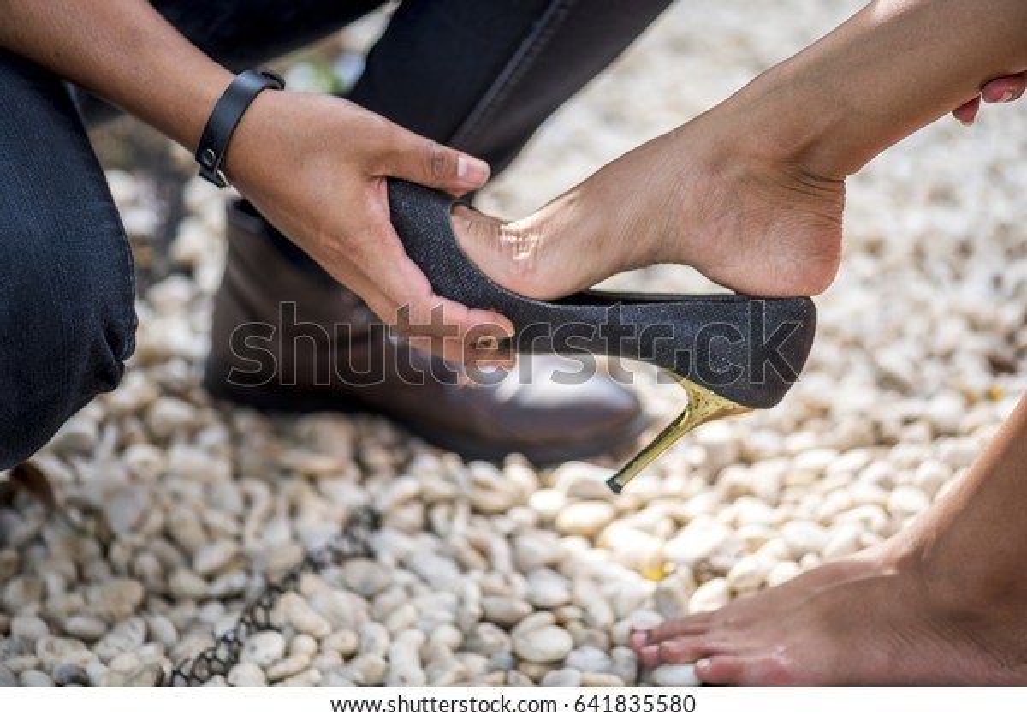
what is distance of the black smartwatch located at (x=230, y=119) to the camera Maybe 40 inches.
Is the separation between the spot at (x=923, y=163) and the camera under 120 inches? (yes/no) Yes
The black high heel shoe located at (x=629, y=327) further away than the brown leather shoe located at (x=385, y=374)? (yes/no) No
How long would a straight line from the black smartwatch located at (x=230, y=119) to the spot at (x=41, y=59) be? Looks like 4 inches.
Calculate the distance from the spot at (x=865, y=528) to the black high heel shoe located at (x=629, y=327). It's about 8 inches.
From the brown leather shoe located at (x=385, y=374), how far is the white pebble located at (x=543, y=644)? Straight line: 10 inches.
